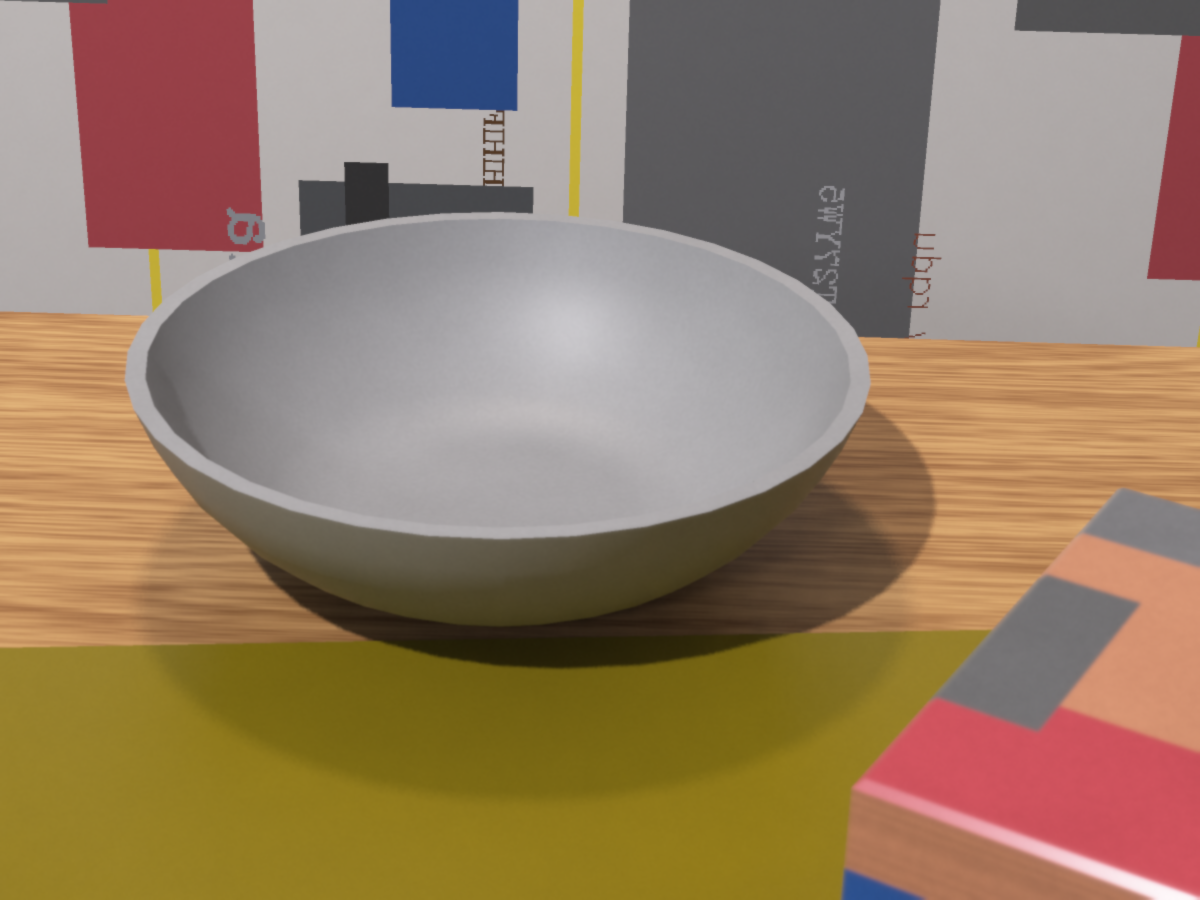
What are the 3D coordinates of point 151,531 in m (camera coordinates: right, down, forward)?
(-0.071, 0.013, 0.381)

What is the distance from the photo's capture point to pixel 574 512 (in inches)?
14.95

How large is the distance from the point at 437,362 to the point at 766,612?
0.080 meters

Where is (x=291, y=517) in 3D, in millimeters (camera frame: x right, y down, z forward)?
(-41, 9, 322)

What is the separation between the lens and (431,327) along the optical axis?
41.0 cm

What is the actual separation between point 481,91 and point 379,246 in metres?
0.297

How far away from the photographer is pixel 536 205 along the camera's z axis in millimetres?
713

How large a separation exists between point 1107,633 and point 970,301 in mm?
510

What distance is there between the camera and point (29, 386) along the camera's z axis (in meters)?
0.425

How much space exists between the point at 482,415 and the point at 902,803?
0.213 meters

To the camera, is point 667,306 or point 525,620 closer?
point 525,620

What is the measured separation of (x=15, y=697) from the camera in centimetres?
33.7

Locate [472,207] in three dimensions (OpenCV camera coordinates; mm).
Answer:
(-38, -72, 714)

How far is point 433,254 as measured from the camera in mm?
411

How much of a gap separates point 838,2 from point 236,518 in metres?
0.394

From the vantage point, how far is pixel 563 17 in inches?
26.99

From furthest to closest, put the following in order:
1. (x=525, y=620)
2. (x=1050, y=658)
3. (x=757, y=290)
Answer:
(x=757, y=290), (x=525, y=620), (x=1050, y=658)

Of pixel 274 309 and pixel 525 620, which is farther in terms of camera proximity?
pixel 274 309

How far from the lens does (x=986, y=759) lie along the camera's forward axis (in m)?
0.205

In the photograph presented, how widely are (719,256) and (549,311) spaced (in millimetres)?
32

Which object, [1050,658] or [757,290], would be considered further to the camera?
[757,290]

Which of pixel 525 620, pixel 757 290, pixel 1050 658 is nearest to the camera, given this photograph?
pixel 1050 658

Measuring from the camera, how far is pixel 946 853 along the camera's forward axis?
19.9cm
